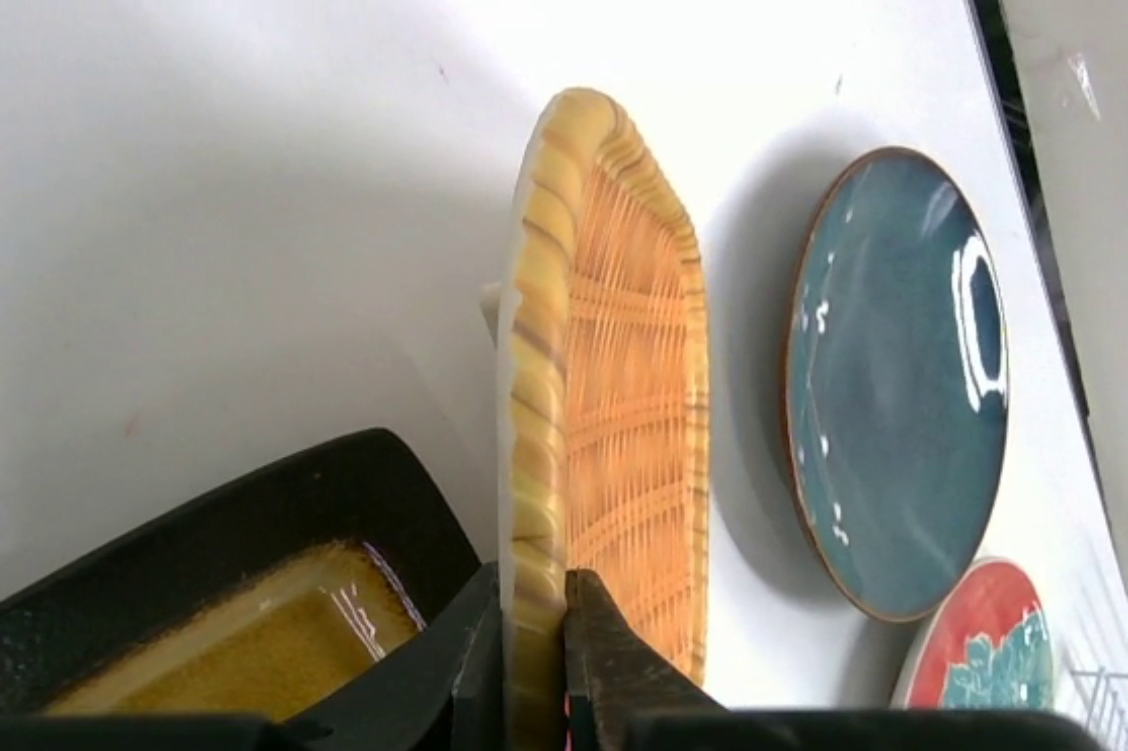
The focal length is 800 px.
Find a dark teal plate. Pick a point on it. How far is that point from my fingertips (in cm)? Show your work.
Where the fingertips would meet: at (537, 579), depth ≈ 14.9 cm
Dark teal plate: at (898, 355), depth ≈ 39.3 cm
Ahead = object depth − fingertip depth = 39.3 − 14.9 = 24.4 cm
Right of the fingertips ≈ 17.0 cm
Down from the fingertips ≈ -8.5 cm
Total distance = √(ahead² + right² + down²) = √(24.4² + 17.0² + (-8.5)²) = 30.9 cm
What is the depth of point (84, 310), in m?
0.173
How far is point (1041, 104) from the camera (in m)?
0.501
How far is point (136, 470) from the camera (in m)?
0.181
